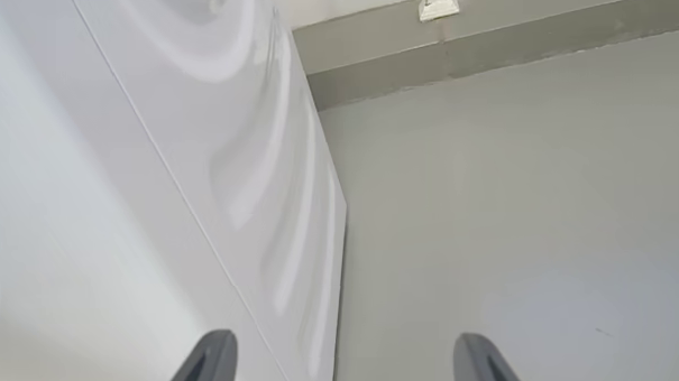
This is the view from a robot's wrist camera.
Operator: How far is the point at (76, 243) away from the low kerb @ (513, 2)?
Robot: Roughly 761 millimetres
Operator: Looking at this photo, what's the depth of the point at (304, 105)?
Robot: Roughly 536 millimetres
